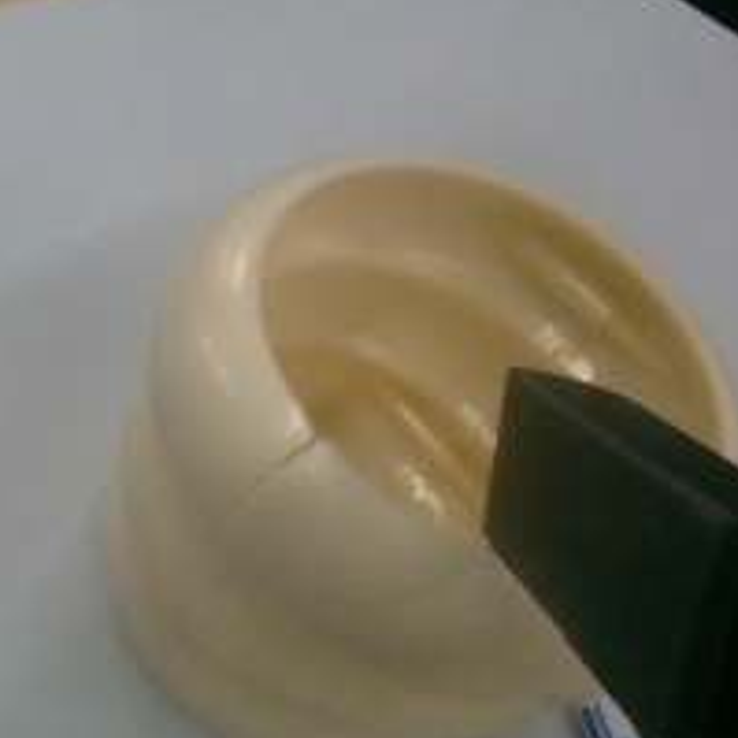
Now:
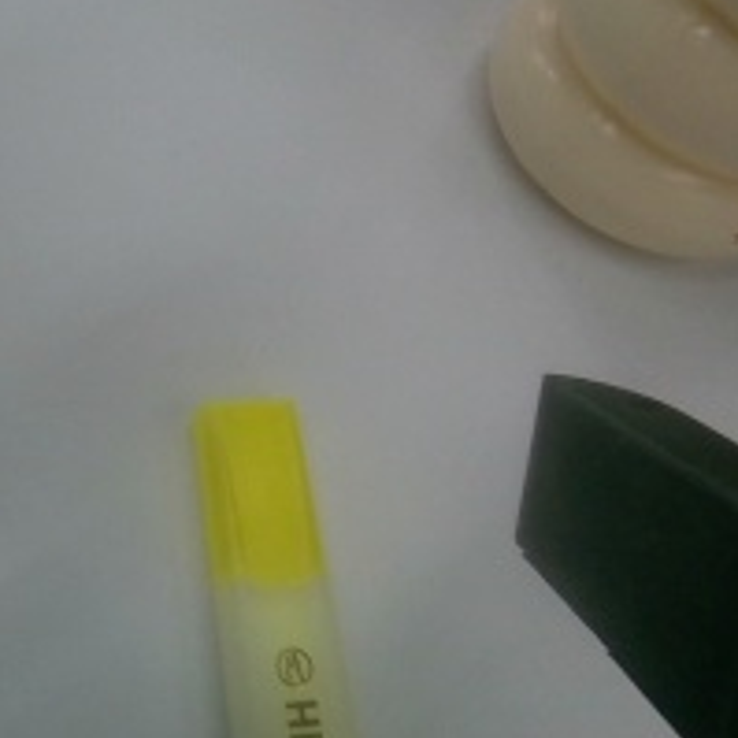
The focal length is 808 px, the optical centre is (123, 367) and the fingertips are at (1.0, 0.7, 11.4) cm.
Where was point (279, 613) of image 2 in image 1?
out of view
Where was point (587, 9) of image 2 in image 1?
[139, 521]
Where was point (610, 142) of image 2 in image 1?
[190, 659]
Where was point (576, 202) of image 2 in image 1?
[183, 708]
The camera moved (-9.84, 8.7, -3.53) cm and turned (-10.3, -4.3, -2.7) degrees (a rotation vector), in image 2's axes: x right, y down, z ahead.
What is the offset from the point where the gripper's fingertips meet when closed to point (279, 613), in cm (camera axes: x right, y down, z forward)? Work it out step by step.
Same point in image 1: out of view, so can't triangulate
Depth ≈ 16.2 cm
Right of the camera = (x − centre x) × depth / focal length = (279 − 123) × 16.2 / 808 = 3.1 cm
Down from the camera = (y − centre y) × depth / focal length = (613 − 367) × 16.2 / 808 = 4.9 cm
From the fingertips = (right, down, depth) − fingertips = (3.1, 4.9, 16.2) − (1.0, 0.7, 11.4) = (2.1, 4.2, 4.8) cm
Is that point where the fingertips would close? no
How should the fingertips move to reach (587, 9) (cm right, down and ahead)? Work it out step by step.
Same point in image 1: (139, 521)
Lens distortion: small
With the camera's turn undone = (139, 521) rotated by (10.3, 4.3, 2.7) degrees = (195, 376)
Shift in x = 195 − 587 = -392 px
Pixels from centre = 195 − 123 = 72 px
Depth = (focal length × move right − pixels from centre × move ahead) / shift = (808 × (-9.84) − 72 × (-3.53)) / (-392) = (-7950.72 − (-254.16)) / (-392) = -7696.56 / (-392) = 19.6 cm
Right of the camera ≈ 11.4 cm
Down from the camera ≈ -8.8 cm
From the fingertips = (right, down, depth) − fingertips = (11.4, -8.8, 19.6) − (1.0, 0.7, 11.4) = (10.4, -9.5, 8.2) cm
Is that point where the fingertips would close? no
